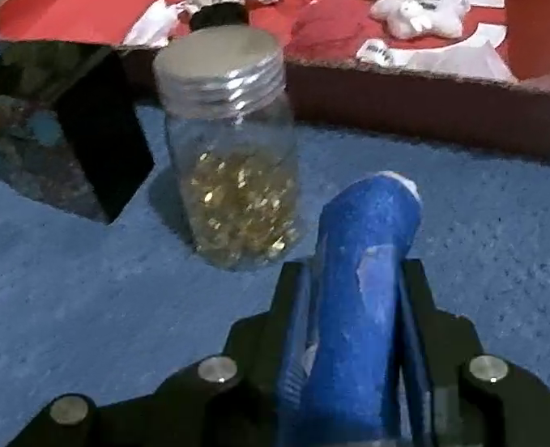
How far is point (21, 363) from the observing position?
162 mm

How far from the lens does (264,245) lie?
17.8cm

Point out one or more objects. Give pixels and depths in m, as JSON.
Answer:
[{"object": "blue rolled sponge cloth", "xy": [355, 317], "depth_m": 0.103}, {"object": "black box", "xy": [64, 131], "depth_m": 0.171}, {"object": "metal lid", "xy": [219, 63], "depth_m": 0.137}]

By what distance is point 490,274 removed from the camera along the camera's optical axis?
6.43 inches

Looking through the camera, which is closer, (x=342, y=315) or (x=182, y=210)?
(x=342, y=315)

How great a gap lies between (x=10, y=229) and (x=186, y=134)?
0.121 metres

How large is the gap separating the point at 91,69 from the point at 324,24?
12.5cm

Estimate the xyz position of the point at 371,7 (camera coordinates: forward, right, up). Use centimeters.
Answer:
(31.6, 6.5, 14.9)

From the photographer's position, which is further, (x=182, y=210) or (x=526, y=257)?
(x=182, y=210)

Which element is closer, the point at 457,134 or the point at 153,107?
the point at 457,134

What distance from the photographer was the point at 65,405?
0.075 meters

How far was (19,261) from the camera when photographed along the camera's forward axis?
0.197 metres

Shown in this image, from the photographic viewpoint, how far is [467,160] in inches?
8.01

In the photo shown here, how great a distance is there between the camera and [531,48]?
23.7 cm

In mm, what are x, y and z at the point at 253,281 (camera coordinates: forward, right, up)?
(178, -8, -21)

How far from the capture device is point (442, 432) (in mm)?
69

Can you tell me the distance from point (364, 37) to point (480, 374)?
0.201m

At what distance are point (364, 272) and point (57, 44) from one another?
16.5cm
